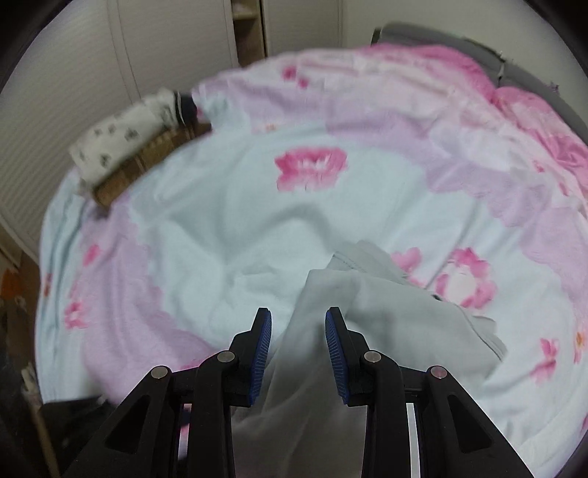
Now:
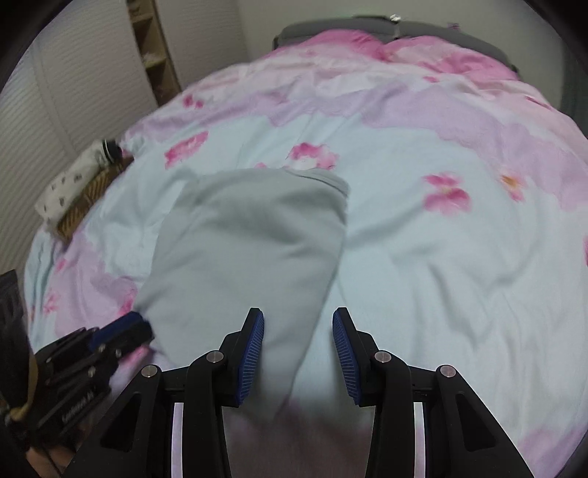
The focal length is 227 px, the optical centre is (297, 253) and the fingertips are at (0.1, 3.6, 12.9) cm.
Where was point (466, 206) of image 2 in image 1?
[550, 374]
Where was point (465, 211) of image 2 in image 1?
[548, 379]
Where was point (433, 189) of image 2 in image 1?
[542, 358]
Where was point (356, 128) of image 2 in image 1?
[514, 250]
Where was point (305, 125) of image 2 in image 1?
[469, 217]
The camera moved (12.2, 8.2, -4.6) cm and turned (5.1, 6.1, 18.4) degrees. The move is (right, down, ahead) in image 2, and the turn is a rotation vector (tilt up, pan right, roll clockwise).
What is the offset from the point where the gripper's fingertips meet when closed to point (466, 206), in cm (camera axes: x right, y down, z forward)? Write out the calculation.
In image 1: (550, 374)
Lens distortion: too large to triangulate
Depth ~ 14.7 cm
Right of the camera ~ 14.0 cm
Down from the camera ~ -3.9 cm
From the fingertips = (right, down, depth) - fingertips = (14.0, -3.9, 14.7) - (0.1, 3.6, 12.9) = (13.9, -7.5, 1.8) cm
If I closed now, would that point be between the fingertips? no
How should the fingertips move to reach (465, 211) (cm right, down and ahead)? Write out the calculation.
In image 1: (548, 379)
Lens distortion: too large to triangulate
Depth ~ 14.4 cm
Right of the camera ~ 13.6 cm
Down from the camera ~ -3.4 cm
From the fingertips = (right, down, depth) - fingertips = (13.6, -3.4, 14.4) - (0.1, 3.6, 12.9) = (13.5, -7.0, 1.5) cm
If I closed now, would that point be between the fingertips? no
